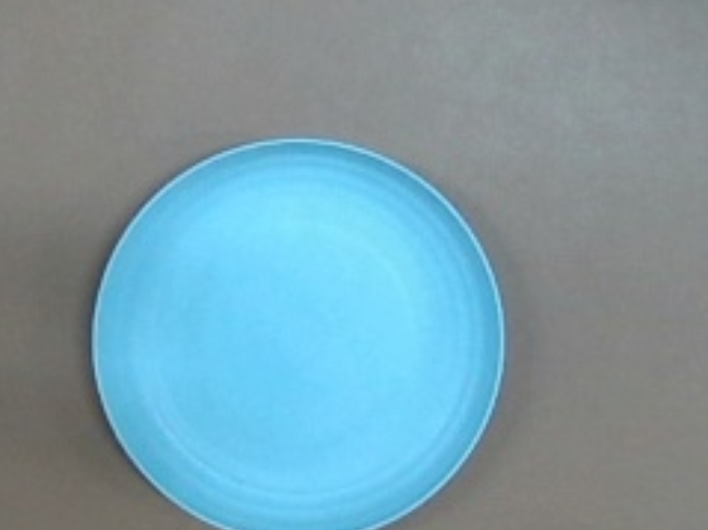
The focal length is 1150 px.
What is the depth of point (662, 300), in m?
0.563
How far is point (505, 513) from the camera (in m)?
0.583
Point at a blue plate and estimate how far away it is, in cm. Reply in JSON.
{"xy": [300, 327], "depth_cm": 57.2}
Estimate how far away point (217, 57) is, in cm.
55.1
